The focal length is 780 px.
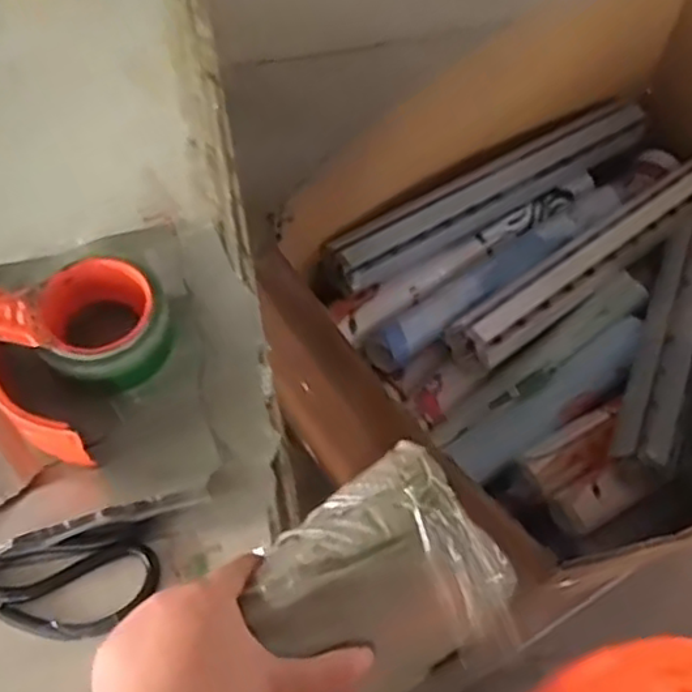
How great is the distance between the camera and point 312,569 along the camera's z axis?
1.339 feet

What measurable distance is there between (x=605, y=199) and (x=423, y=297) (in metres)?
0.383

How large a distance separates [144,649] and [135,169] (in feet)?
1.475

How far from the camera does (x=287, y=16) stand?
2.523 meters

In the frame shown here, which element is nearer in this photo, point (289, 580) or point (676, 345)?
point (289, 580)

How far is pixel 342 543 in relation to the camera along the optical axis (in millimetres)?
414

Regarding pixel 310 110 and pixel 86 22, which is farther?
pixel 310 110

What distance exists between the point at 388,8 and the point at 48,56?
5.999ft

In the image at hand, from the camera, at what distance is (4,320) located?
524mm

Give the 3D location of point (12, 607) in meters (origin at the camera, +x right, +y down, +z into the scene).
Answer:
(-0.213, 0.167, 0.477)

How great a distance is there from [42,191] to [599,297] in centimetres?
81.1

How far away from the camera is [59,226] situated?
2.125 ft

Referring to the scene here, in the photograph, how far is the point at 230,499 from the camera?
511 millimetres

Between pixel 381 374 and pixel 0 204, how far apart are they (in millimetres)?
596

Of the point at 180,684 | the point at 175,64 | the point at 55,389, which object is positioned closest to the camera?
the point at 180,684

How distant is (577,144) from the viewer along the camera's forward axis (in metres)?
1.326

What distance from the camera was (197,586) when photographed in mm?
387

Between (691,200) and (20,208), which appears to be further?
(691,200)

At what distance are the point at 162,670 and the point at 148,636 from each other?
2.1cm

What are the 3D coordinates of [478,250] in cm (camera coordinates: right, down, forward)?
(19.9, -14.3, 121.9)

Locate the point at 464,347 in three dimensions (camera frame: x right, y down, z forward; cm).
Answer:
(16.7, 0.4, 113.3)

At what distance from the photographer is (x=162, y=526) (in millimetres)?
503

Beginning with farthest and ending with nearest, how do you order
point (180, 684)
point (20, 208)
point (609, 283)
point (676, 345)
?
point (609, 283) → point (676, 345) → point (20, 208) → point (180, 684)
